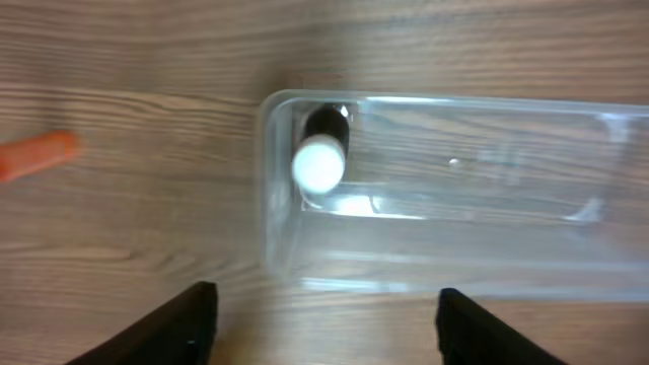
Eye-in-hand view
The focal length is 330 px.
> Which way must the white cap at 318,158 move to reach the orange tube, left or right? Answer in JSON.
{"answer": "left"}
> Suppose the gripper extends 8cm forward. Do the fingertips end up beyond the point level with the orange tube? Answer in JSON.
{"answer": false}
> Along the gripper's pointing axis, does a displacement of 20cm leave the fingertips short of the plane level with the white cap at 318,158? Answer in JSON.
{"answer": false}
